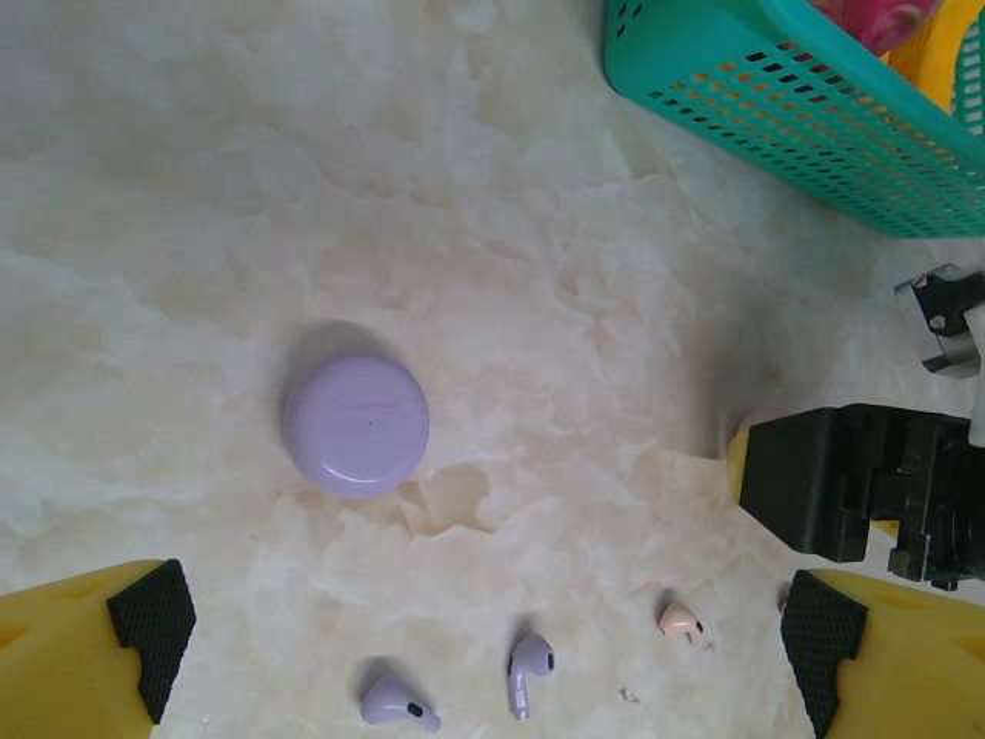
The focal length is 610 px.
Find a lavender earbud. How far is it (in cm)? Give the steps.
Location: (531, 653)
Opposite edges: (510, 702), (544, 639)
Apparent size = √((544 - 510)² + (702 - 639)²) = 72 px
Physical size ≈ 2.9 cm
Depth = focal length × physical size / apparent size = 610 × 2.9 / 72 = 24.6 cm
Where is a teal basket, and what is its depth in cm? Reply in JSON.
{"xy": [764, 77], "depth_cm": 25.0}
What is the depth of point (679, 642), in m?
0.288
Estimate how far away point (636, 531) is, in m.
0.280
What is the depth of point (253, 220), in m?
0.204
